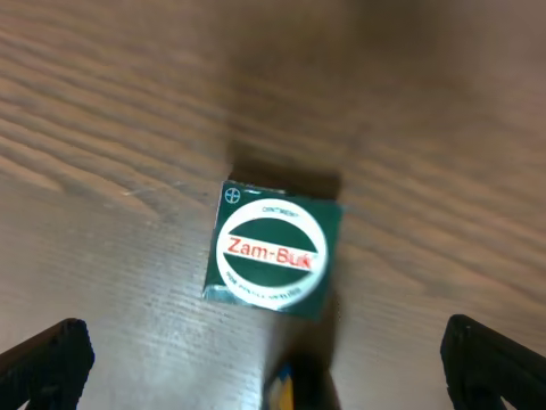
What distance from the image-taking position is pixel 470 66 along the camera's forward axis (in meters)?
0.206

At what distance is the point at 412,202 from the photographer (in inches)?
8.41

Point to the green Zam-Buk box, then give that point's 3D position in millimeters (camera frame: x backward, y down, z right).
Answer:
[272, 246], at (-188, 21, -1)

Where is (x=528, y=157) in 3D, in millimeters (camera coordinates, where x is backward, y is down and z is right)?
(-211, -26, 143)

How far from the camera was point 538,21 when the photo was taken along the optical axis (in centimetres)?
20.4

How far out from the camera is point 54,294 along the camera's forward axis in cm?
21.9

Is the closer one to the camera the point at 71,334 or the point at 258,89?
the point at 71,334

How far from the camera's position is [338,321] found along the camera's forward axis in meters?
0.221

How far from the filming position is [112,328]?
22.1cm

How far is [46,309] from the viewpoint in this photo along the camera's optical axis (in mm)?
220

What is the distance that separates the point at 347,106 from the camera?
208mm

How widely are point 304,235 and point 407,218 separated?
0.067 meters

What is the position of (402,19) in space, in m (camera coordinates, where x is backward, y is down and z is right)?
(-0.204, -0.101, 0.070)

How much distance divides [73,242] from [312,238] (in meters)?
0.142

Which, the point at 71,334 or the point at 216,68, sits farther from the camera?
the point at 216,68

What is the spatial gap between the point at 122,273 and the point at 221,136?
10.1 centimetres

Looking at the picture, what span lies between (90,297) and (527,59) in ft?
0.933
